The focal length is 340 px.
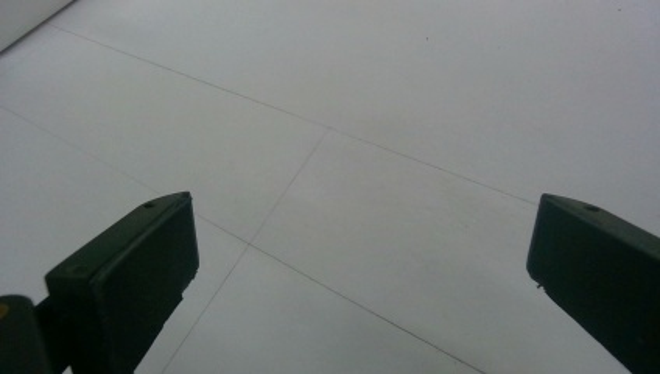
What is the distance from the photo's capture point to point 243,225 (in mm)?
203

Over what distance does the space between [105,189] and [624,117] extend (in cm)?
33.7

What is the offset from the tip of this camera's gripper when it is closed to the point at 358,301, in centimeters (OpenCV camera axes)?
(0.6, 5.2, 6.1)

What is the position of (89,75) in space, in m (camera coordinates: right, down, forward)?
(-0.207, -0.096, 0.290)

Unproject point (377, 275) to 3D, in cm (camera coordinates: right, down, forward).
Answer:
(2.5, 4.7, 17.9)

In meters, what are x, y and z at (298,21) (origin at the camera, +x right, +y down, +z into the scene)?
(-0.027, -0.143, 0.292)

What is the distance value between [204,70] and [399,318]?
235 millimetres

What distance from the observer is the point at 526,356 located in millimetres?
152

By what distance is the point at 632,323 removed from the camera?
2.58 inches

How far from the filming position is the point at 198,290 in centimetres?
18.6

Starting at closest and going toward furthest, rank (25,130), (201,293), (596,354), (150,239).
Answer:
(150,239) → (596,354) → (201,293) → (25,130)

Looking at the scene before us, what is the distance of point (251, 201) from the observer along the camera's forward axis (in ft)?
0.690

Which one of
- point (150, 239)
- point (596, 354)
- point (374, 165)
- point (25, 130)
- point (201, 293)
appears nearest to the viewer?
point (150, 239)

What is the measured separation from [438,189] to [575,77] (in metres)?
0.129

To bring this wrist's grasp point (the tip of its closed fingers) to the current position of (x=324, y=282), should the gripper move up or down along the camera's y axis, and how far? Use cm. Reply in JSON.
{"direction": "down", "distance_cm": 4.5}

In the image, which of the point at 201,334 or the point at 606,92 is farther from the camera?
the point at 606,92

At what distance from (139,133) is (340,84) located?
153 millimetres

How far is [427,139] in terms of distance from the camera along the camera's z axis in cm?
21.6

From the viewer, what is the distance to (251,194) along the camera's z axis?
213 millimetres

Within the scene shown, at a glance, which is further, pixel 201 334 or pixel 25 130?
pixel 25 130

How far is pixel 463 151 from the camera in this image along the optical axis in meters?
0.209

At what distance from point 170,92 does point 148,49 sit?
66 mm

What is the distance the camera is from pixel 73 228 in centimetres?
21.6

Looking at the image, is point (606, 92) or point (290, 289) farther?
point (606, 92)

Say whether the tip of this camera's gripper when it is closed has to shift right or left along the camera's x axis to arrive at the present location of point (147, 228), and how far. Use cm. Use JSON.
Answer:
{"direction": "left", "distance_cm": 4.7}

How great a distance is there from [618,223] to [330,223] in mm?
139

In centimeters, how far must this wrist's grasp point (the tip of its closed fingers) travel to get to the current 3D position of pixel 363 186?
9.4
